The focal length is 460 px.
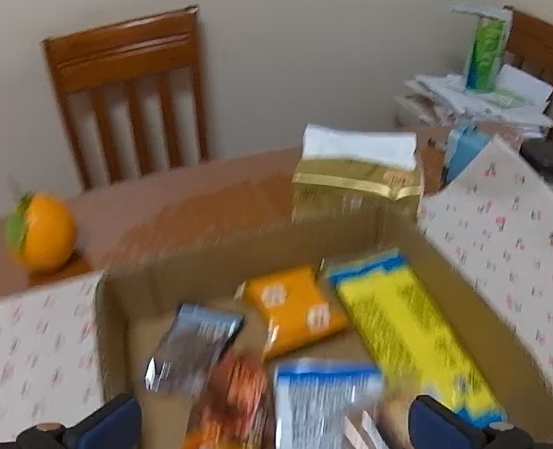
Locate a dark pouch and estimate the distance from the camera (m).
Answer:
(192,347), 0.318 m

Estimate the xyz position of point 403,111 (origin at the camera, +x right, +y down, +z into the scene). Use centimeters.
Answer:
(38.7, -35.8, 134.4)

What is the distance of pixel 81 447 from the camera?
0.308ft

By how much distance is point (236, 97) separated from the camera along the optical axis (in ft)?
4.05

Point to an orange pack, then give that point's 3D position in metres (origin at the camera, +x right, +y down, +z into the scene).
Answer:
(295, 307), at (0.014, 0.061, 0.333)

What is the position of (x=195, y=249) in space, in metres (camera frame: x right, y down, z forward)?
(-0.063, 0.019, 0.348)

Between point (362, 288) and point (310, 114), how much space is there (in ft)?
3.47

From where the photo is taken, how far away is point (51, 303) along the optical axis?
1.308 feet

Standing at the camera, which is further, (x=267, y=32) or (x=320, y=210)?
(x=267, y=32)

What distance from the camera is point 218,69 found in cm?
117.1

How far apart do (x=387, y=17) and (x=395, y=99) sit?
0.867 ft

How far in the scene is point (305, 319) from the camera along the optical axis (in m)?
0.32

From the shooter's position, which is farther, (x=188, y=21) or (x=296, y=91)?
(x=296, y=91)

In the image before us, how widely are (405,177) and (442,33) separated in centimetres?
110.5

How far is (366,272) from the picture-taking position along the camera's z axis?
36.4 cm

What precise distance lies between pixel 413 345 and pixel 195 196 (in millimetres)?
329

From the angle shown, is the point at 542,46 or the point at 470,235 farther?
the point at 542,46

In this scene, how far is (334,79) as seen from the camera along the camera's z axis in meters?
1.29

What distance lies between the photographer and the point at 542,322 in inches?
14.17
